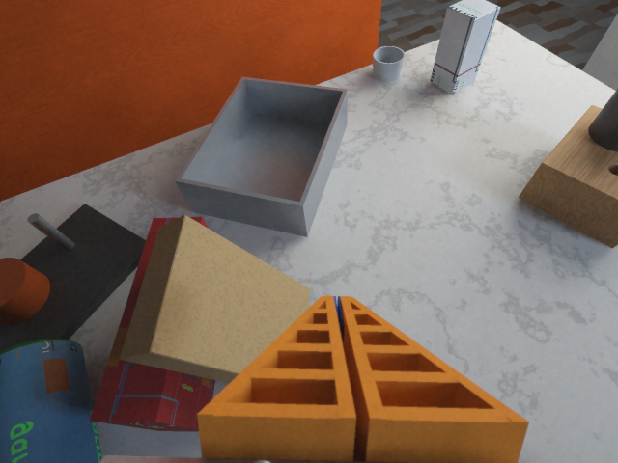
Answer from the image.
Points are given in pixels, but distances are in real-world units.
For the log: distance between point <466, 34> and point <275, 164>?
About 0.215 m
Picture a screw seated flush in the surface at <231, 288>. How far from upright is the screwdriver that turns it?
About 59 deg
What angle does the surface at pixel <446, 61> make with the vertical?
About 0 deg
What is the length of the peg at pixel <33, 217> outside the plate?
About 0.042 m
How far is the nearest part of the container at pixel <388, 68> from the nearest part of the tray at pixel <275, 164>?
About 0.081 m
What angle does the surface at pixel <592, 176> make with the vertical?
About 90 deg
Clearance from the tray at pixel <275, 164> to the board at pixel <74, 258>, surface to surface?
About 0.045 m
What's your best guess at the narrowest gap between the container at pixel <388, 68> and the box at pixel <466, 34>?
About 0.033 m
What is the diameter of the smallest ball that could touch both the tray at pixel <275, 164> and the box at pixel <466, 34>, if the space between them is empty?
About 0.116 m
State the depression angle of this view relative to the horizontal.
About 57 deg
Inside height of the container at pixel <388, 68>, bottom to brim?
About 0.020 m
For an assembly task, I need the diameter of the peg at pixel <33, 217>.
About 0.008 m
